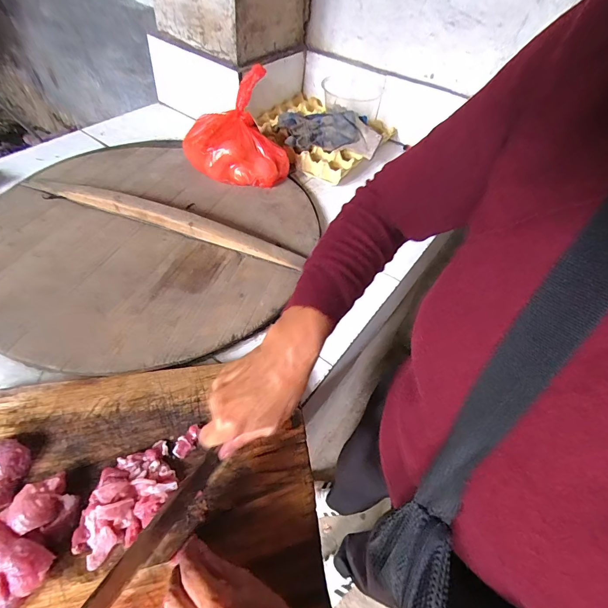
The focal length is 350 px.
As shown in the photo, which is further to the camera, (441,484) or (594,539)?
(441,484)

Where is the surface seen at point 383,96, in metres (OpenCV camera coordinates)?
(0.192, -0.500, 0.828)

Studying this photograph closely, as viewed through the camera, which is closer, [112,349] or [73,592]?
[73,592]

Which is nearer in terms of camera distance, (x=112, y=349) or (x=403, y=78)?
(x=112, y=349)

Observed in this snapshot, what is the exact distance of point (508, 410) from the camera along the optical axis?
18.6cm

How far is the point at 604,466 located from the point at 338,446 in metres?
1.095

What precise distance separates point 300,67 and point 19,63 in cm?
182.7

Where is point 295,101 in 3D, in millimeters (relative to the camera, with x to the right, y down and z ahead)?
(-24, -553, 936)

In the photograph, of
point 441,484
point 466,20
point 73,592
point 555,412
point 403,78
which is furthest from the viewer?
point 403,78

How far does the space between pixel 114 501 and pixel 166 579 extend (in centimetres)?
8.6

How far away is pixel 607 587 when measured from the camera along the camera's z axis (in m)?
0.139

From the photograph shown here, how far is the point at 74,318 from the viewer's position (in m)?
0.463

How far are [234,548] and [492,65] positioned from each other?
933 millimetres

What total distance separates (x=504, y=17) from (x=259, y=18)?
1.602 feet

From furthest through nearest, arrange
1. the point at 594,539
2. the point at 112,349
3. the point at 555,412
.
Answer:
the point at 112,349 > the point at 555,412 > the point at 594,539

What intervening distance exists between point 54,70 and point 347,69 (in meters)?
1.529

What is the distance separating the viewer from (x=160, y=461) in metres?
0.368

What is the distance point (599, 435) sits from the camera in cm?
14.6

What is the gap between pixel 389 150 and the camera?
876mm

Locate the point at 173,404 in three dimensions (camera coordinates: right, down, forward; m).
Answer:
(-0.157, 0.120, 0.411)

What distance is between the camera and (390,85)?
80.8 cm

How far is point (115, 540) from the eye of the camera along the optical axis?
32.4 cm

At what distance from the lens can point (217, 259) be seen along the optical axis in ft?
1.834
